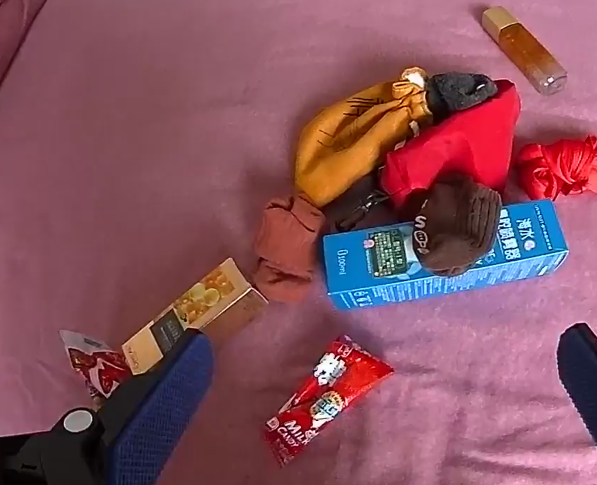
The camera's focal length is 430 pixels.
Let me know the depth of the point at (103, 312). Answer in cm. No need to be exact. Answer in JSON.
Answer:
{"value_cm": 39}
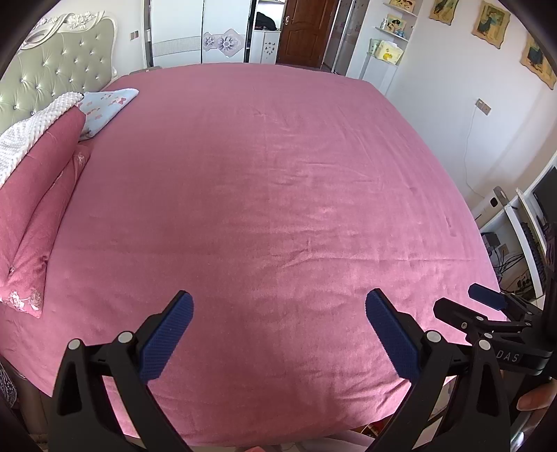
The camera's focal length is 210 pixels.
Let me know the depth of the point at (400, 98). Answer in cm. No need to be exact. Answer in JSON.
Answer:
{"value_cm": 202}
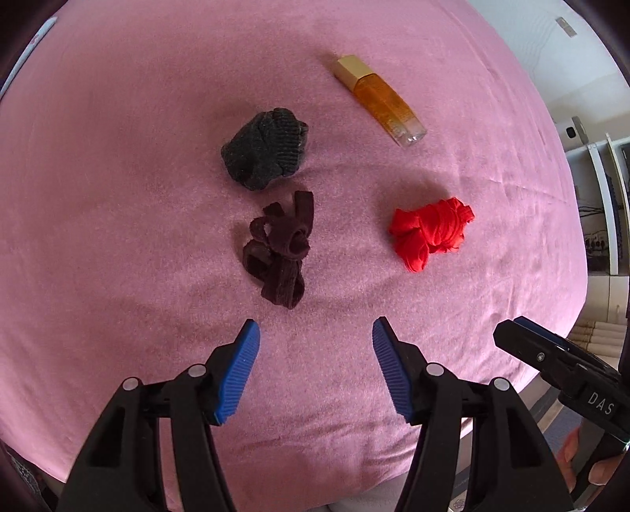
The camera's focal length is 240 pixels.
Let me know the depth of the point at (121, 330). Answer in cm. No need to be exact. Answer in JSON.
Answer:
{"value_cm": 16}
